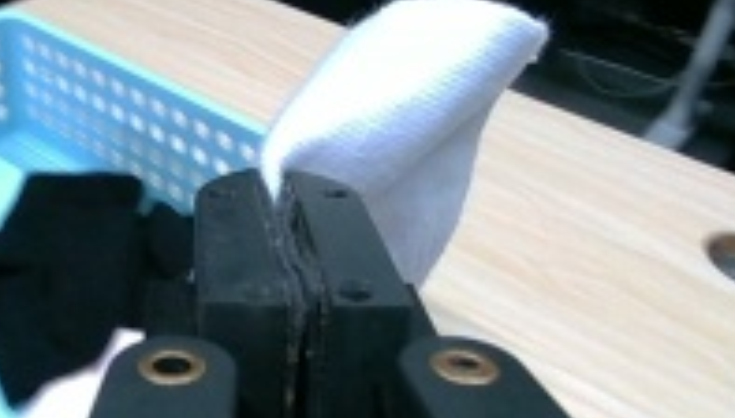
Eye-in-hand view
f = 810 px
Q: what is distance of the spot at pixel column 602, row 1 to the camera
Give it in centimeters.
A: around 216.3 cm
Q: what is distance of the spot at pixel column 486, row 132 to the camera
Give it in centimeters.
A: around 57.1 cm
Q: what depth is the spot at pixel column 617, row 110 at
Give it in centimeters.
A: around 189.5 cm
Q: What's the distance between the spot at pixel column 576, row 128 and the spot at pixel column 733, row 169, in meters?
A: around 0.760 m
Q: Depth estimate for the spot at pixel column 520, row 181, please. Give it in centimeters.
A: around 53.2 cm
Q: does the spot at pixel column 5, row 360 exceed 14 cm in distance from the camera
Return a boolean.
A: true
